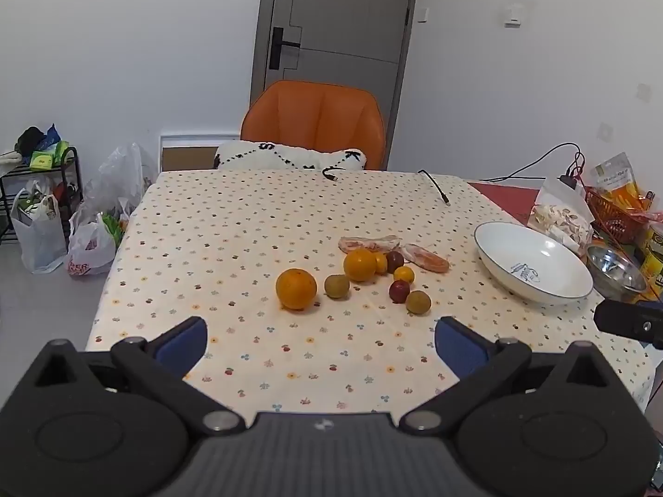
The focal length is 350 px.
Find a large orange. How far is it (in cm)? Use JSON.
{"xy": [295, 288], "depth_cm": 33.3}
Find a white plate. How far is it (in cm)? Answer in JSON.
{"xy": [532, 267], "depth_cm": 47.2}
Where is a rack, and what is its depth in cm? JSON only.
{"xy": [77, 171], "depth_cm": 155.5}
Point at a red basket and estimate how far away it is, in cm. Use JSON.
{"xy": [614, 211], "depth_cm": 67.9}
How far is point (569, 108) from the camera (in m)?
0.89
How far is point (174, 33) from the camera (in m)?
1.42
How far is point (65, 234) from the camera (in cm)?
144.8
